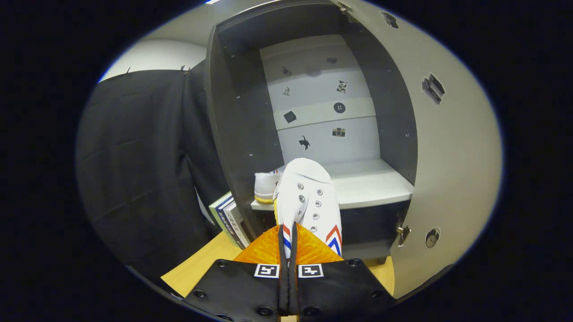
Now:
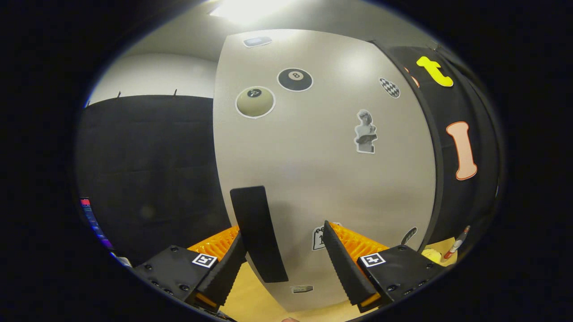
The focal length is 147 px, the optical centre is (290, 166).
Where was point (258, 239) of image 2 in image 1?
moved
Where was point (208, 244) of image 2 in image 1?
moved
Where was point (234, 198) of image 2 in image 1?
moved
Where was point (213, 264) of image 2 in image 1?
on the gripper
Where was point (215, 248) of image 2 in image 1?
moved
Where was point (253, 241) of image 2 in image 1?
moved
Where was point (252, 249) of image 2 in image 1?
moved
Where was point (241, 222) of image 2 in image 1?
on the gripper
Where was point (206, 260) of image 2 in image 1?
on the gripper
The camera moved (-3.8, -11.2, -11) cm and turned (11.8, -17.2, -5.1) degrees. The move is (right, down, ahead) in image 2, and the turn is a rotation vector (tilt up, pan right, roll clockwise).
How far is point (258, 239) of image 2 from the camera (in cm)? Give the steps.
In image 1: it moved, so can't triangulate
Depth ~ 11.8 cm
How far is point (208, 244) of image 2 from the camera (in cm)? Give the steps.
In image 1: it moved, so can't triangulate
Depth ~ 8.7 cm
